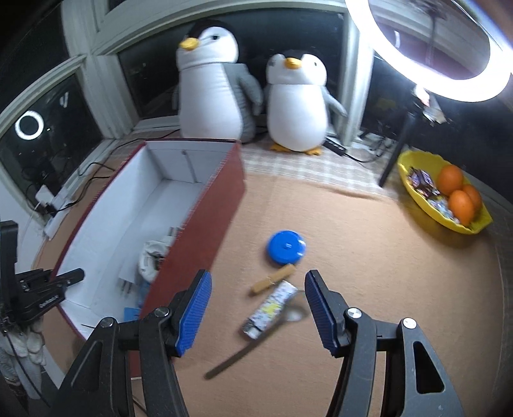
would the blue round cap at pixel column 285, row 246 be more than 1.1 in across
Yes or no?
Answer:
yes
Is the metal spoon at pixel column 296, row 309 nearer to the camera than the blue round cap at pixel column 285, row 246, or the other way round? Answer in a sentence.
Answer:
Comparing the blue round cap at pixel column 285, row 246 and the metal spoon at pixel column 296, row 309, the smaller distance from the camera belongs to the metal spoon.
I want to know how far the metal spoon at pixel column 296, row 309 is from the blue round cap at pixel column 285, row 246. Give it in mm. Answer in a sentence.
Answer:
Between the metal spoon at pixel column 296, row 309 and the blue round cap at pixel column 285, row 246, the distance is 84 mm.
